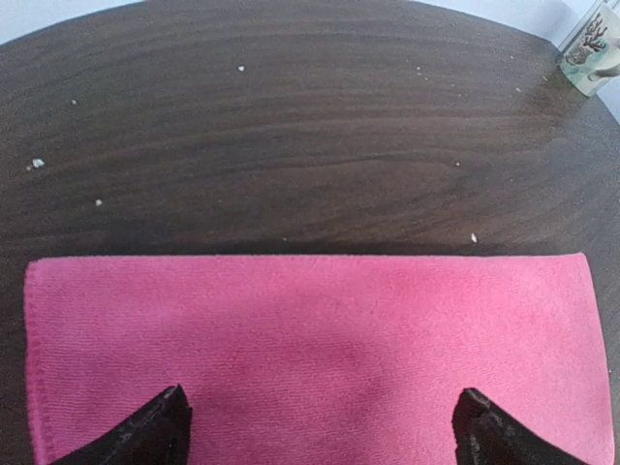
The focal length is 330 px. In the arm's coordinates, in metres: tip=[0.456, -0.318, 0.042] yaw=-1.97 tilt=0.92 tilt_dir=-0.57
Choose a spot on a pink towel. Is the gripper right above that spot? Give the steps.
Pink towel: pixel (306, 358)
Going straight down, the gripper lands at: (310, 409)
Error right in the image: about -0.003 m
Error up in the image: about 0.019 m
Image right, in the arm's axes = (cos(yaw), sin(yaw)) = (cos(-1.97), sin(-1.97)) = (-0.389, -0.921)
Image up, in the arm's axes = (-sin(yaw), cos(yaw)) = (0.921, -0.389)
Move = error right * image right + error up * image up = -0.003 * (-0.389, -0.921) + 0.019 * (0.921, -0.389) = (0.019, -0.005) m
Target = tip + move = (0.456, -0.318) + (0.019, -0.005) = (0.475, -0.323) m
Distance to move = sqrt(0.019^2 + (-0.005)^2) = 0.01965 m
Lined up (within 0.02 m)? 0.01965 < 0.02, so yes
